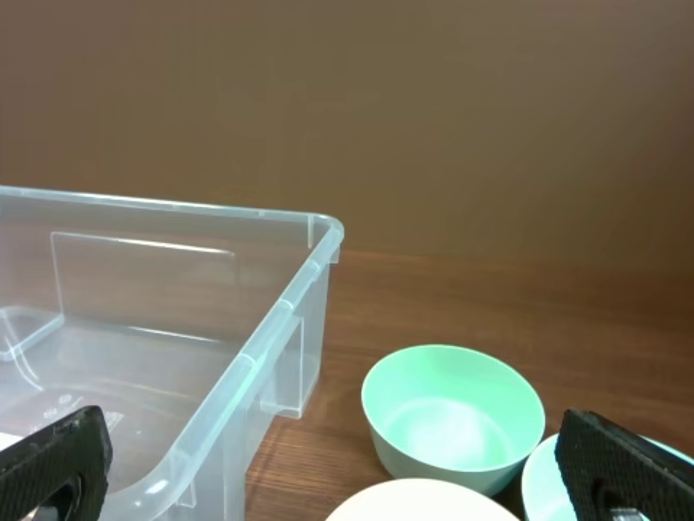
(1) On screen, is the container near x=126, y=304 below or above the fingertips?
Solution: above
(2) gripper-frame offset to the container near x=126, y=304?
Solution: left 213 mm, down 156 mm, forward 318 mm
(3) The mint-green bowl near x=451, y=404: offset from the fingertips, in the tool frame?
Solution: right 81 mm, down 182 mm, forward 213 mm
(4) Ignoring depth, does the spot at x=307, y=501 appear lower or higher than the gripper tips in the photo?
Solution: lower
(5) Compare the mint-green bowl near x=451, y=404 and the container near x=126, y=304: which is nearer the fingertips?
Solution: mint-green bowl
